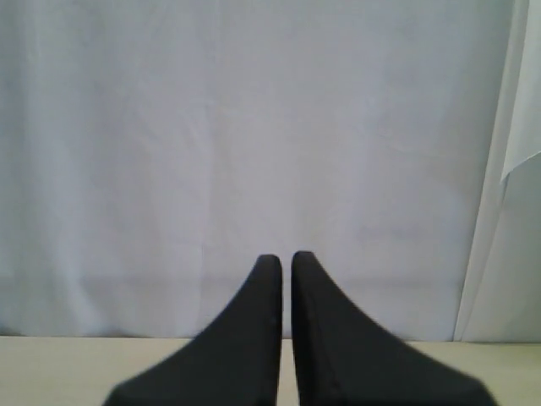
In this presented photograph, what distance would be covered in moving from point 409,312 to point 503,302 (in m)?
0.164

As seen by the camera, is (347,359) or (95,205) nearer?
(347,359)

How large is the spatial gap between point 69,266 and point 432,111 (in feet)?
2.290

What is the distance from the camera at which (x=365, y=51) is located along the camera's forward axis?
67.8cm

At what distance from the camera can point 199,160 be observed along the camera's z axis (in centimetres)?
72.6

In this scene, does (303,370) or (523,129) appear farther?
(523,129)

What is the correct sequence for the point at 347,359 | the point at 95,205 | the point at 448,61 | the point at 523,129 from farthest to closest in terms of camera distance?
the point at 95,205
the point at 448,61
the point at 523,129
the point at 347,359

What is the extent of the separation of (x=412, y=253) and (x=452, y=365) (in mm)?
193

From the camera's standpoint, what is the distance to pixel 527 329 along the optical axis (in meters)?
0.764

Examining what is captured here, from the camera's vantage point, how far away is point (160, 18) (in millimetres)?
670

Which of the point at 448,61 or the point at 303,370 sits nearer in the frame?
the point at 303,370

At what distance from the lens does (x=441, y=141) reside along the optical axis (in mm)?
710

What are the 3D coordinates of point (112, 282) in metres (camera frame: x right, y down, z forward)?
(-0.291, 0.178, 0.779)

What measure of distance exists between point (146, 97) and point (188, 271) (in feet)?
1.045

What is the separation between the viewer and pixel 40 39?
681 millimetres

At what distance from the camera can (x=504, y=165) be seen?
661 millimetres

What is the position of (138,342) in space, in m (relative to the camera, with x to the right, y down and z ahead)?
(-0.241, 0.287, 0.769)

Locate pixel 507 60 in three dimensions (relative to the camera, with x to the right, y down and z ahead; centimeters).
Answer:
(38.1, -20.2, 67.4)

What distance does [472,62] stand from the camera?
0.679 meters

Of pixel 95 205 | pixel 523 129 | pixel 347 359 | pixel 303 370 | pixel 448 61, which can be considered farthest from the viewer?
pixel 95 205

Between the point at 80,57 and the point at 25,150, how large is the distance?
188 millimetres

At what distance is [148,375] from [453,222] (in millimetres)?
760

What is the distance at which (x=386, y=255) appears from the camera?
75.6cm
